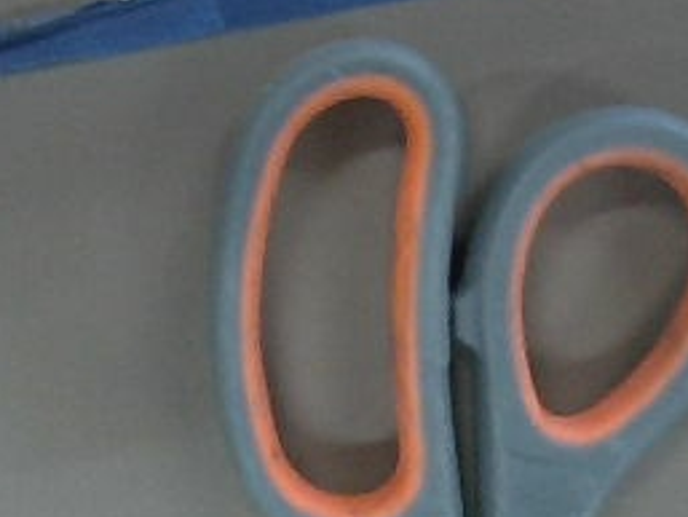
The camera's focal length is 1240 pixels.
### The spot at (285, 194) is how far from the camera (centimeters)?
18 centimetres, roughly.

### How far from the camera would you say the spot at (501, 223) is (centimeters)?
Approximately 18 centimetres.

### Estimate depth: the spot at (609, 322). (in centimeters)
Roughly 19 centimetres.

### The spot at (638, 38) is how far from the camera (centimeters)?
Estimated at 19 centimetres.

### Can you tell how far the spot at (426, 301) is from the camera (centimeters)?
Roughly 18 centimetres.

